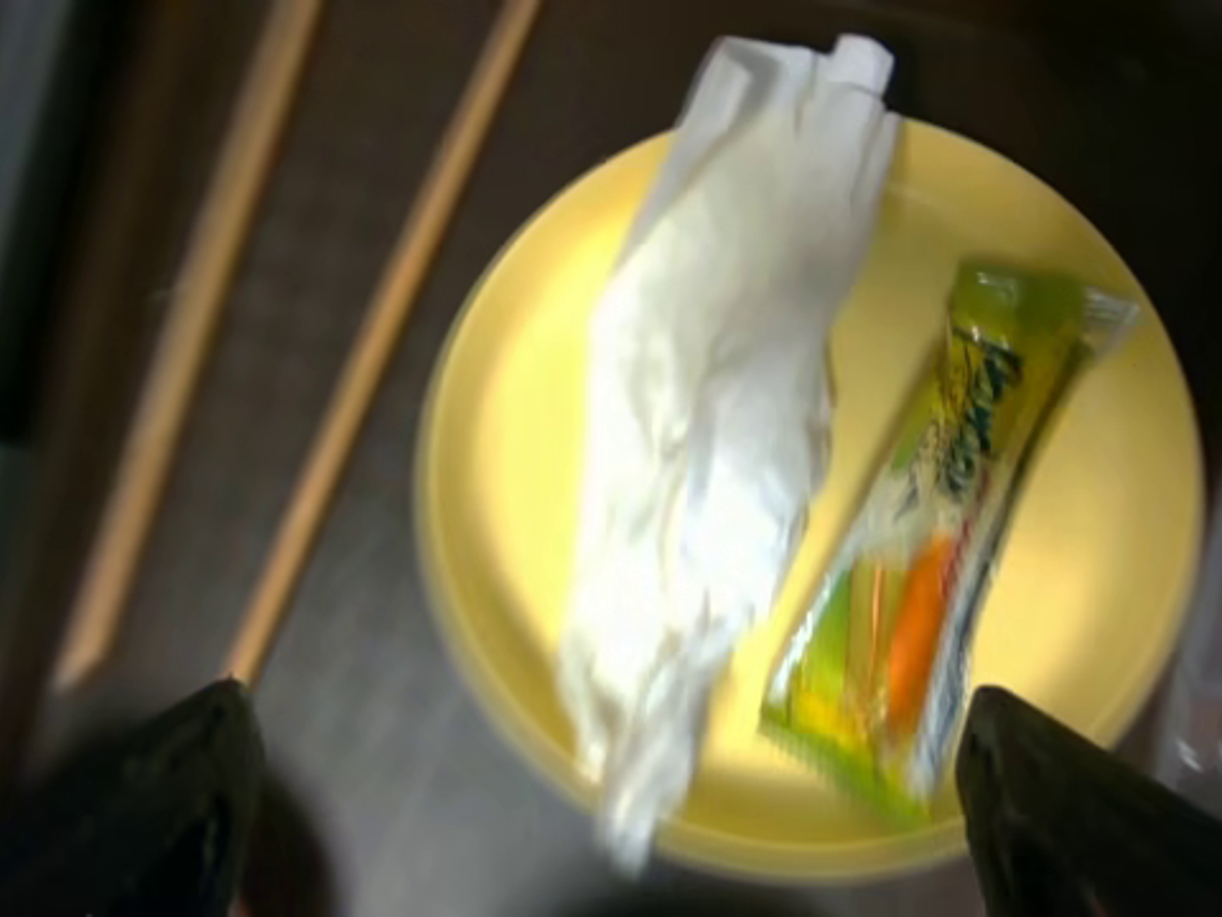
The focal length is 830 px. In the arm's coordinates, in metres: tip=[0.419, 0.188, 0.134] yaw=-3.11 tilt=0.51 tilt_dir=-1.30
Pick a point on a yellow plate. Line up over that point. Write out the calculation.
Yellow plate: at (1083, 615)
Going straight down, the gripper lands at: (663, 616)
Offset right in the picture ≈ 0.104 m
Offset up in the picture ≈ 0.004 m
Picture right, in the arm's axes = (cos(yaw), sin(yaw)) = (cos(-3.11), sin(-3.11)) = (-1.000, -0.032)
Picture up, in the arm's axes = (-sin(yaw), cos(yaw)) = (0.032, -1.000)
Move = offset right · picture right + offset up · picture up = 0.104 · (-1.000, -0.032) + 0.004 · (0.032, -1.000) = (-0.104, -0.007) m
New position = tip + move = (0.419, 0.188) + (-0.104, -0.007) = (0.315, 0.181) m
Distance to move = √((-0.104)² + (-0.007)²) = 0.104 m
Lined up to begin with (within 0.02 m)? 0.104 ≥ 0.02, so no
